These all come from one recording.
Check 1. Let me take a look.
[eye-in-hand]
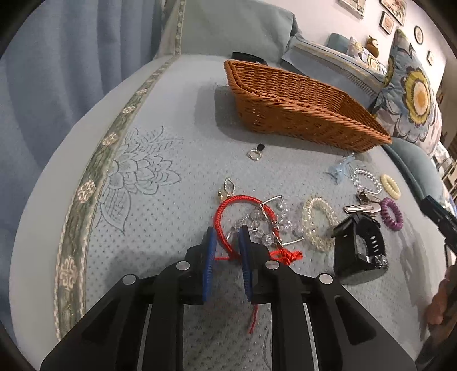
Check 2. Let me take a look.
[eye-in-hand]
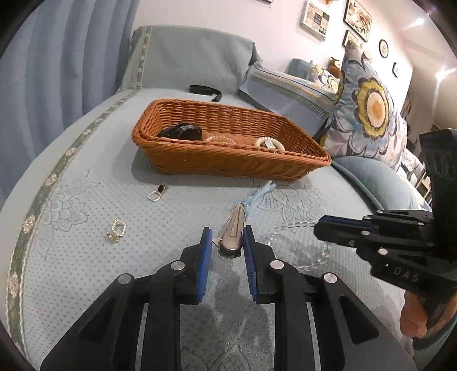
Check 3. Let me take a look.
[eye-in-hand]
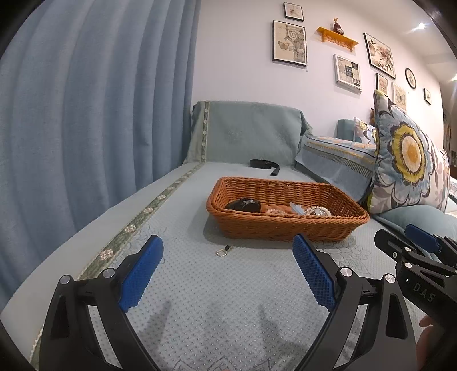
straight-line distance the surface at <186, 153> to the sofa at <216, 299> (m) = 1.144
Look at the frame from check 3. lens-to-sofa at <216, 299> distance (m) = 0.168
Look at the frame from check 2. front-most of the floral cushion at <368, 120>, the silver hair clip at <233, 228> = silver hair clip
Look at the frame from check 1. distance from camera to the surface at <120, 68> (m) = 0.463
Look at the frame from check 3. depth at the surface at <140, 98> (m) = 0.604
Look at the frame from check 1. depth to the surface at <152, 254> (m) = 0.111
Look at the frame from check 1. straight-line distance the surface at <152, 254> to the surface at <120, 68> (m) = 0.717
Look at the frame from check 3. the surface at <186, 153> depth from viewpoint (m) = 1.210
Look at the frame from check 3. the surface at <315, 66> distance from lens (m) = 1.104
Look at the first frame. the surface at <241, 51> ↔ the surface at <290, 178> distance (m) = 1.001
